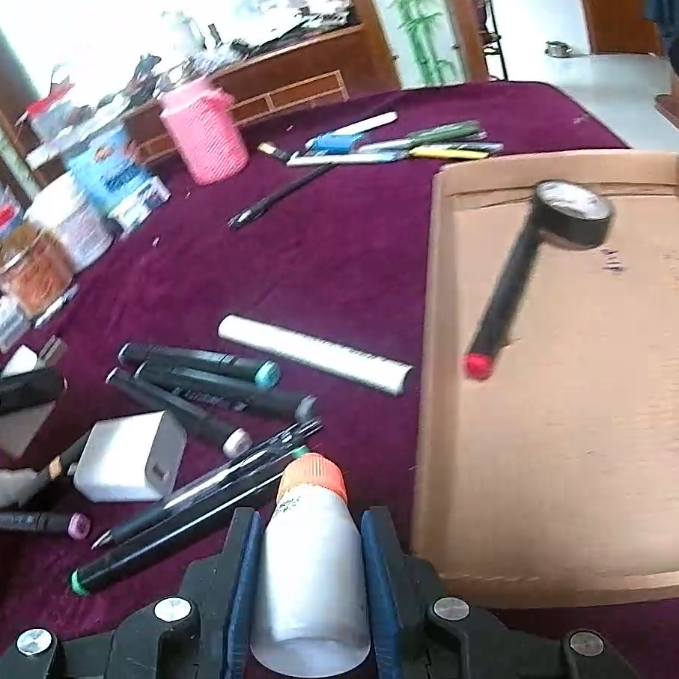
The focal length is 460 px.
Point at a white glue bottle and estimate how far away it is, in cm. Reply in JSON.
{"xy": [311, 628], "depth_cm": 8.6}
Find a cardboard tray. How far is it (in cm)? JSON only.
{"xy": [665, 432], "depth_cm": 15.9}
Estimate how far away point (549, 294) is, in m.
0.235
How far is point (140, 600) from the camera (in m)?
0.209
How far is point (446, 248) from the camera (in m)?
0.263
